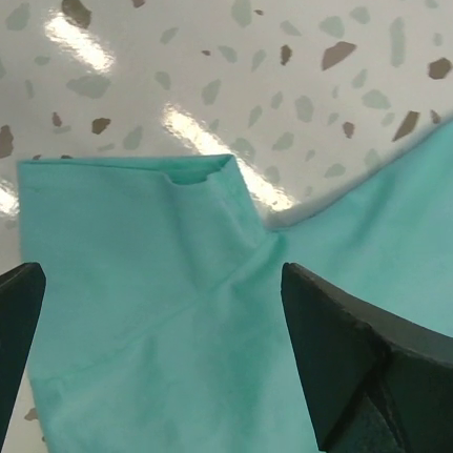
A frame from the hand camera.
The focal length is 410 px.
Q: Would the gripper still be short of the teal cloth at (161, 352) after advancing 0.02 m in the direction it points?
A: yes
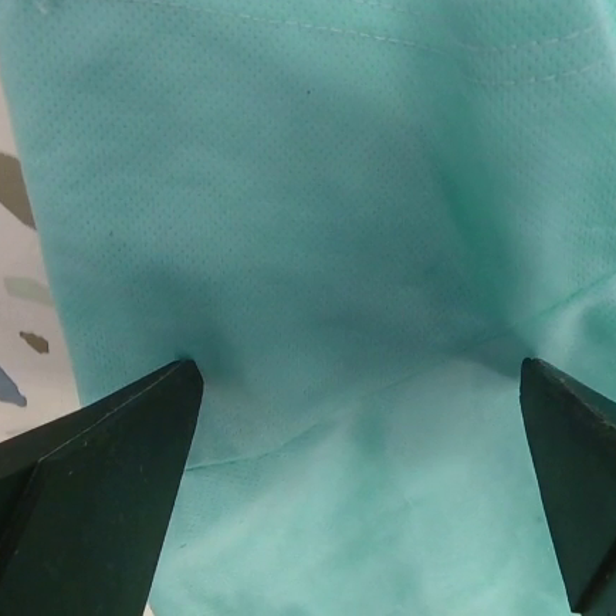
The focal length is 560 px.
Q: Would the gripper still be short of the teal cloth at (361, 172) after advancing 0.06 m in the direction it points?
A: no
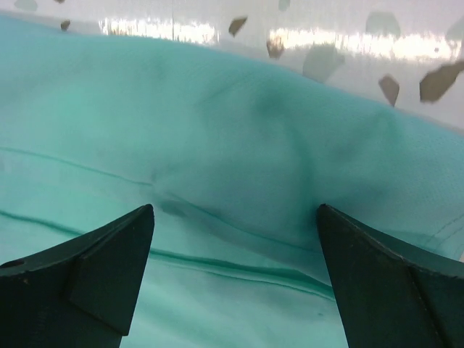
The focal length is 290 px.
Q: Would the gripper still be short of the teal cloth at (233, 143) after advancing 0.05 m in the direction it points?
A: no
